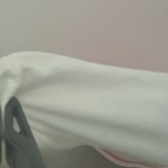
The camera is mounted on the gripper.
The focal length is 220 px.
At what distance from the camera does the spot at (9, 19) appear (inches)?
approximately 15 in
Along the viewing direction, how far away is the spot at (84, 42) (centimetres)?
approximately 44 cm
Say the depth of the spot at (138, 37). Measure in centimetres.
approximately 46 cm
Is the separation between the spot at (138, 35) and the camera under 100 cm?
yes
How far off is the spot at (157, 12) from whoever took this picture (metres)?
approximately 0.44 m
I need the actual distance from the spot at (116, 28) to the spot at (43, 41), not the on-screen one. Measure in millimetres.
approximately 135 mm
